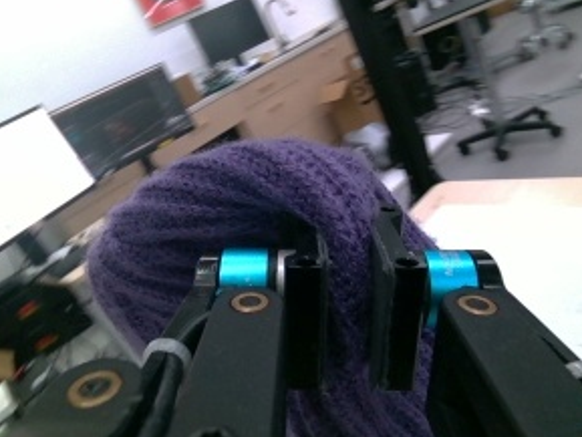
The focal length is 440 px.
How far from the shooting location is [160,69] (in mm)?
1935

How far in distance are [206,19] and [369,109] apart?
136.6 centimetres

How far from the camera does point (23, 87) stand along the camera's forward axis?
269.7 centimetres

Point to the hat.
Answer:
(270,214)

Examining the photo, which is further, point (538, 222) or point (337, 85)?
point (337, 85)

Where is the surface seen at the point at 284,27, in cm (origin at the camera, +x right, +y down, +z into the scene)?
(-5.0, -158.4, 358.8)

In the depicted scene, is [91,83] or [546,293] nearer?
[546,293]

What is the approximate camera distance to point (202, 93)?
2.88 metres

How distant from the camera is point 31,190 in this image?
1577 mm

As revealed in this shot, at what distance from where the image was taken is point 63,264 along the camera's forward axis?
4.853ft

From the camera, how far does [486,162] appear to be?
88.50 inches

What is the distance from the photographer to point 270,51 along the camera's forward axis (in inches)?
136.58

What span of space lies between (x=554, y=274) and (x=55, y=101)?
10.024ft

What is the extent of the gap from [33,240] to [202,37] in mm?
2091

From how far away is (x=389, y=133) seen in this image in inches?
60.20

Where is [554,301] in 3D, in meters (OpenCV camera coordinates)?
(0.276, 0.086, 0.453)

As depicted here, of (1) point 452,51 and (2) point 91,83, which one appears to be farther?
(1) point 452,51

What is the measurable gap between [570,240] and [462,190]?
27.2cm
